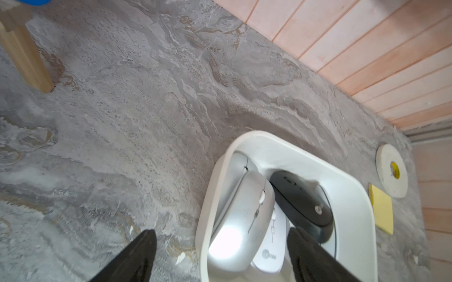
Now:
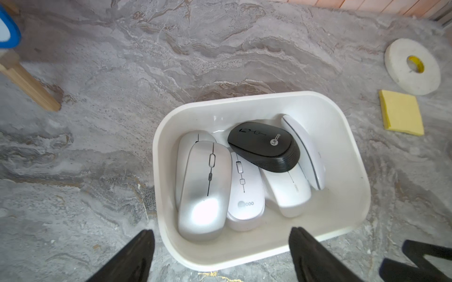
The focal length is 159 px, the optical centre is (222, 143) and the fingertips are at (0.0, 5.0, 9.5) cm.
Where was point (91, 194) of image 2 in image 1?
[59, 227]
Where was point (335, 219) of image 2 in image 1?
out of view
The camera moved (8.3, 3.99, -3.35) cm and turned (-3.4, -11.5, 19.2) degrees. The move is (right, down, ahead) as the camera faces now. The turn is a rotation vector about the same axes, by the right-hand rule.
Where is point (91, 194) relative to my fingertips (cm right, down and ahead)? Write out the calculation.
Same point in image 1: (59, 227)
Lens distortion: small
Without the rotation = (59, 227) rotated by (3.4, 11.5, -19.2) degrees = (144, 240)
Shift in x = 144 - 91 = 53 px
Pixels from centre = 144 - 222 = -78 px
Depth = (focal length * move right - pixels from centre * move ahead) / shift = (159 * 8.3 - (-78) * (-3.35)) / 53 = (1319.7 - 261.3) / 53 = 1058.4 / 53 = 20.0 cm
Right of the camera: about -16.5 cm
Down from the camera: about 6.0 cm
Offset = (right, down, depth) - fingertips = (-16.5, 6.0, 20.0) - (0.0, 5.0, 9.5) = (-16.5, 1.0, 10.5) cm
Between the fingers? no
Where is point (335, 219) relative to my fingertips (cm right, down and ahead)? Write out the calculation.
Same point in image 1: out of view, so can't triangulate
Depth by eye: about 18.7 cm
Right of the camera: about 13.5 cm
Down from the camera: about 8.4 cm
Offset = (right, down, depth) - fingertips = (13.5, 8.4, 18.7) - (0.0, 5.0, 9.5) = (13.5, 3.4, 9.2) cm
Between the fingers? no
